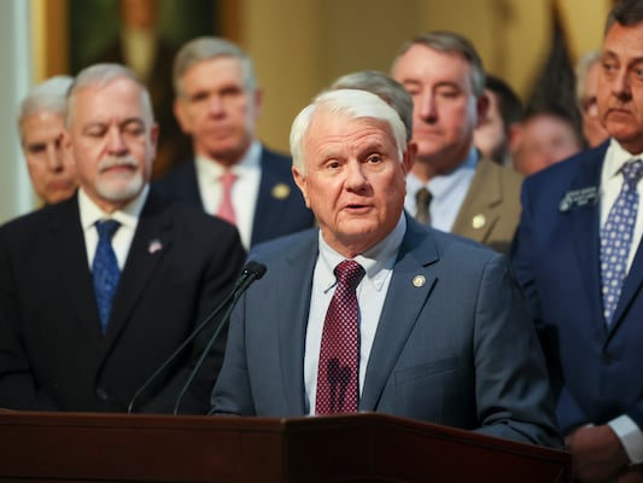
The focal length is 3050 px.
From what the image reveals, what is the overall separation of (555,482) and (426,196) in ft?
12.5

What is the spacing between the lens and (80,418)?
6.42 meters

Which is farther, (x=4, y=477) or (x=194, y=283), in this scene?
(x=194, y=283)

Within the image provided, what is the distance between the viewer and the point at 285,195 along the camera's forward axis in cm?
1202

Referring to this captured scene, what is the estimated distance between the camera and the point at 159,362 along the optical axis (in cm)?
963

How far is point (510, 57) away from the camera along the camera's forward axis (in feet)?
53.4

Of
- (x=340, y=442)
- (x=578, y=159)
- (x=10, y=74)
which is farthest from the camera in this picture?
(x=10, y=74)

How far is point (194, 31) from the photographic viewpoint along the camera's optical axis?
16.3m

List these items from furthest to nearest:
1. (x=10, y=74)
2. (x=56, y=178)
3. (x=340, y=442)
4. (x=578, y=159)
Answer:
(x=10, y=74) → (x=56, y=178) → (x=578, y=159) → (x=340, y=442)

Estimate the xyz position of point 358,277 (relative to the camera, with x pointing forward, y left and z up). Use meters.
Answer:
(8.04, -0.10, -0.09)

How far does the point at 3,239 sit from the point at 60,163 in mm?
1530

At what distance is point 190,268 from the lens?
32.4ft

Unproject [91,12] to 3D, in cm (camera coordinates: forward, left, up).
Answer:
(1553, 117, 116)

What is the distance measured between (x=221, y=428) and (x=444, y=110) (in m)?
4.76

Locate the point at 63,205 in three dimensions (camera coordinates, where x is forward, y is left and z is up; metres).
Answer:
(10.38, 0.88, 0.12)

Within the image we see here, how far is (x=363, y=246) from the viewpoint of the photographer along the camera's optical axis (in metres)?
8.07

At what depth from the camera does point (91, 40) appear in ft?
50.8

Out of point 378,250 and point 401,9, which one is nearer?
point 378,250

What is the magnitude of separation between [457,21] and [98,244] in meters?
6.85

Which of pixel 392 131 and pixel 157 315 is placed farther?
pixel 157 315

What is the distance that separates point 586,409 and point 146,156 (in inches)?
84.1

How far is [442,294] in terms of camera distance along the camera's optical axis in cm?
786

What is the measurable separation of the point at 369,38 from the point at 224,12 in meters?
1.08
